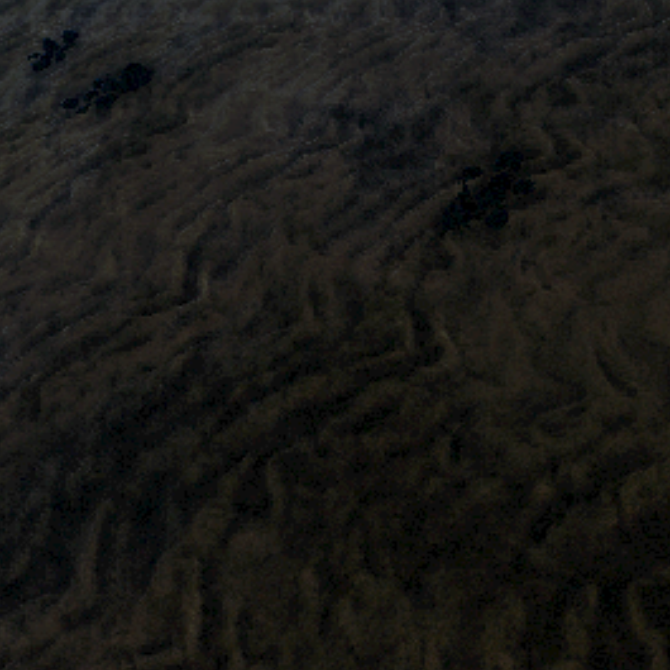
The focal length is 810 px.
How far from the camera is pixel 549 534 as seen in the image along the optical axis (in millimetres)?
2459

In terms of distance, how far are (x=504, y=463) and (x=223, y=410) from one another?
1.24 m

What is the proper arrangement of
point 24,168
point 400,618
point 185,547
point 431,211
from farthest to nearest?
point 24,168 → point 431,211 → point 185,547 → point 400,618

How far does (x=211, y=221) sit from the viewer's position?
456cm

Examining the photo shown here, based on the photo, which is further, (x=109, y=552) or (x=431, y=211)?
(x=431, y=211)

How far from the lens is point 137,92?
6238 mm

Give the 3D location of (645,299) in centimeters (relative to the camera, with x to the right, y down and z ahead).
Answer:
(123, -13, 309)

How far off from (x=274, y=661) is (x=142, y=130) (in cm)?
415

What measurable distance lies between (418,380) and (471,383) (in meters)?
0.21

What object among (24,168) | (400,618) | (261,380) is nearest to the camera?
(400,618)

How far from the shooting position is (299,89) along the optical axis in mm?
5468

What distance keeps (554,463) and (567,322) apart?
69cm

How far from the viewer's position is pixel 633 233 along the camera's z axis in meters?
3.34

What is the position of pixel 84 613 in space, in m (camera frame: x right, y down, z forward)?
(-0.85, 0.97, 2.87)

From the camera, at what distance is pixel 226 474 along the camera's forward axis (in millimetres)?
3131

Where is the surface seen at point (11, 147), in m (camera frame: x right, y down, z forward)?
(-2.29, -1.33, 6.16)

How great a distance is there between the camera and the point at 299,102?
17.5 ft

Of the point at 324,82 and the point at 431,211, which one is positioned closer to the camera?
the point at 431,211

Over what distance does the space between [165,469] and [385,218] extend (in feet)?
5.36

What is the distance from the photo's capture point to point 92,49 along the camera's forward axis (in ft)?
23.7

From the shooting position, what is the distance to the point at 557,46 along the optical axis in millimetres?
4794

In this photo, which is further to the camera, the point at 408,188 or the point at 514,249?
the point at 408,188

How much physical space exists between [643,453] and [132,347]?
240 cm
